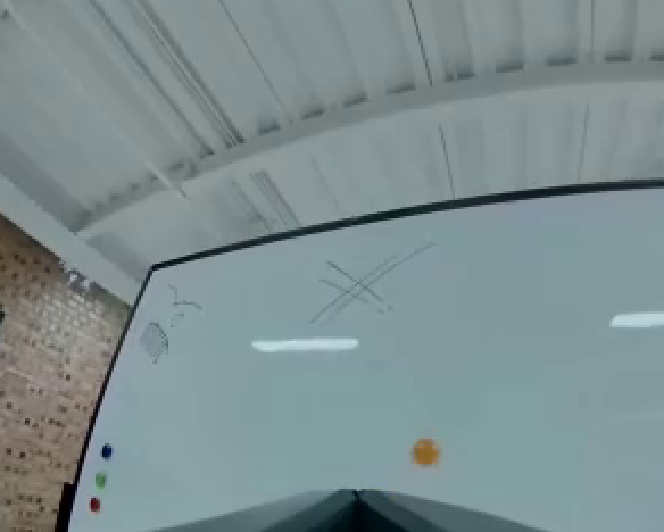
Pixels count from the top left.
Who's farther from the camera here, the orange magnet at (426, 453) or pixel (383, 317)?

Pixel (383, 317).

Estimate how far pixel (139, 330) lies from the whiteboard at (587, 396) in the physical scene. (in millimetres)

About 885 millimetres.

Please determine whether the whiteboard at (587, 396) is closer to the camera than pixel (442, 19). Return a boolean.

True

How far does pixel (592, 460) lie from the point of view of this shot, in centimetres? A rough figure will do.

About 28 centimetres.

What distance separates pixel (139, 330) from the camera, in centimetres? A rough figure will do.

About 77 centimetres.

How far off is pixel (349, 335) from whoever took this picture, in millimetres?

About 516 millimetres.

